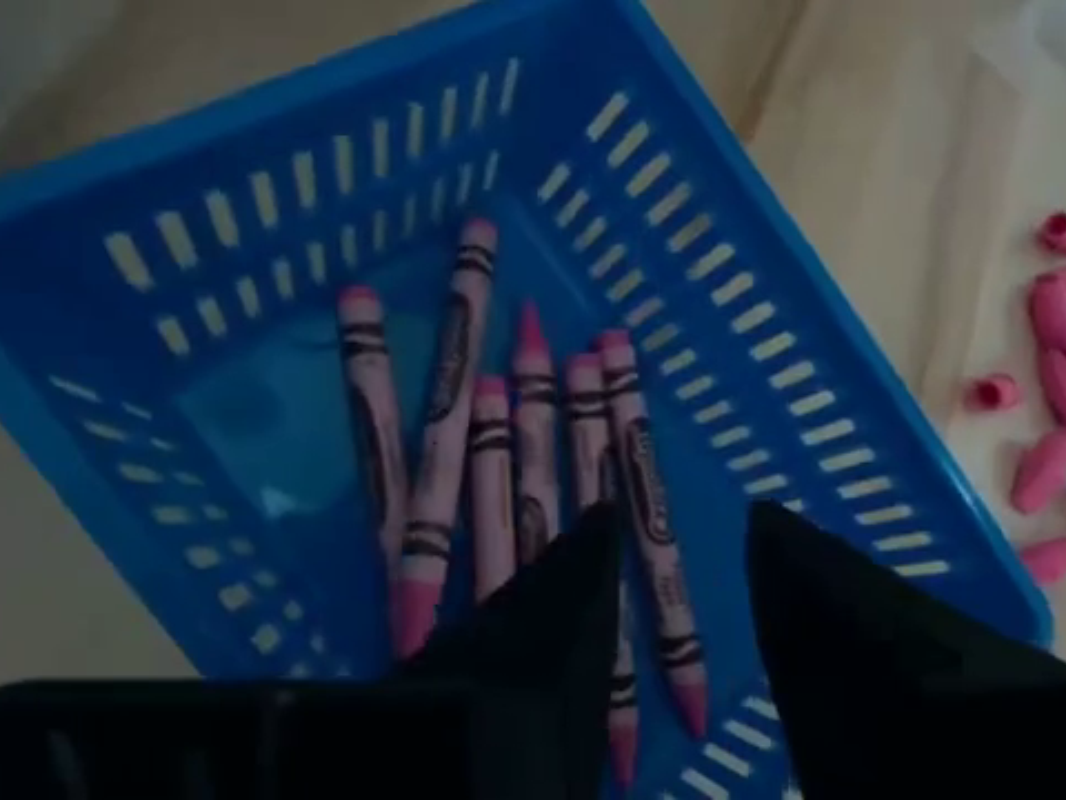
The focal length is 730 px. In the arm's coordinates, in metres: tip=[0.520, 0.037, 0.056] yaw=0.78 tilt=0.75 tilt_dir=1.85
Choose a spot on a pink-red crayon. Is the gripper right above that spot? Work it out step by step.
Pink-red crayon: at (682, 654)
Spot straight below the gripper: (559, 553)
Error right in the image ≈ 0.026 m
Error up in the image ≈ -0.022 m
Image right, in the arm's axes = (cos(yaw), sin(yaw)) = (cos(0.78), sin(0.78)) = (0.711, 0.703)
Image up, in the arm's axes = (-sin(yaw), cos(yaw)) = (-0.703, 0.711)
Move = error right · image right + error up · image up = 0.026 · (0.711, 0.703) + (-0.022) · (-0.703, 0.711) = (0.034, 0.003) m
New position = tip + move = (0.520, 0.037) + (0.034, 0.003) = (0.554, 0.040) m
Distance to move = √(0.034² + 0.003²) = 0.034 m
Lined up (within 0.02 m)? 0.034 ≥ 0.02, so no
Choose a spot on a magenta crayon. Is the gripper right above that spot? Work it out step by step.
Magenta crayon: at (460, 341)
Spot straight below the gripper: (559, 553)
Error right in the image ≈ -0.026 m
Error up in the image ≈ 0.042 m
Image right, in the arm's axes = (cos(yaw), sin(yaw)) = (cos(0.78), sin(0.78)) = (0.711, 0.703)
Image up, in the arm's axes = (-sin(yaw), cos(yaw)) = (-0.703, 0.711)
Move = error right · image right + error up · image up = -0.026 · (0.711, 0.703) + 0.042 · (-0.703, 0.711) = (-0.048, 0.012) m
New position = tip + move = (0.520, 0.037) + (-0.048, 0.012) = (0.472, 0.049) m
Distance to move = √((-0.048)² + 0.012²) = 0.049 m
Lined up (within 0.02 m)? 0.049 ≥ 0.02, so no
